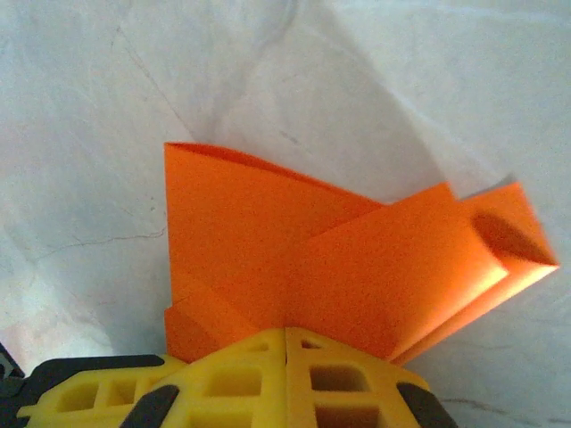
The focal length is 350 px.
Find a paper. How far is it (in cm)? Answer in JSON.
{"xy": [277, 247], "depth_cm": 8.3}
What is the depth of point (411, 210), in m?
0.063
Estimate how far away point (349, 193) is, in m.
0.070
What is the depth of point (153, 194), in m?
0.108
